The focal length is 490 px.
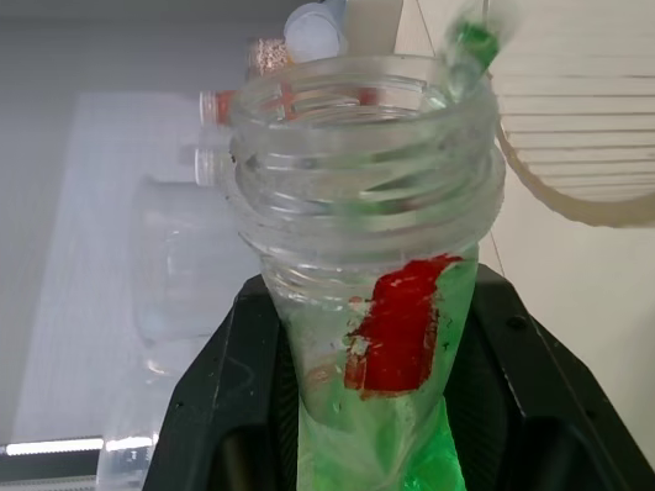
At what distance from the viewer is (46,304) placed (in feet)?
2.105

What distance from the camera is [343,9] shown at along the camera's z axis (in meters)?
0.441

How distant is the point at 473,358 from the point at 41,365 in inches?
26.28

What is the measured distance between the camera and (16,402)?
580mm

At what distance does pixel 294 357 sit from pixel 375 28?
0.432m

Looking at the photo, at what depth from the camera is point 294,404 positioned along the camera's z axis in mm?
71

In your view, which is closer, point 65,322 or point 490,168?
point 490,168

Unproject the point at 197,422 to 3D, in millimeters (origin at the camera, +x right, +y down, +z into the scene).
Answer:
(-16, 21, 59)

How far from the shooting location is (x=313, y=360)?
6.7cm

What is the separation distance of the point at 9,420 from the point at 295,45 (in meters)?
0.538

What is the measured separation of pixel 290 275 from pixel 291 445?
0.024 m

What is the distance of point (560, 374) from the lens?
0.062 meters

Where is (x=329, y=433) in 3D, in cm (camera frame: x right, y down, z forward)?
(0.0, 2.8, 7.4)

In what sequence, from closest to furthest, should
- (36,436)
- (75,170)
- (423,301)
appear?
(423,301), (36,436), (75,170)

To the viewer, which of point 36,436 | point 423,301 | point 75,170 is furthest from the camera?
point 75,170

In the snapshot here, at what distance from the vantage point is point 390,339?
0.203 ft

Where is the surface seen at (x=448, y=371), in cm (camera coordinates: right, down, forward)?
(1.7, 1.8, 7.0)

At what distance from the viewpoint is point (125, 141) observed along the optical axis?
771mm

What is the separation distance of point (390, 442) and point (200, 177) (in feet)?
1.431

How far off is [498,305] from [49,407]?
25.68 inches

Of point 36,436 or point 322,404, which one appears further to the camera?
point 36,436

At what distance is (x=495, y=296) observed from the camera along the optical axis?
72 mm

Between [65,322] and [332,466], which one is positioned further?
[65,322]
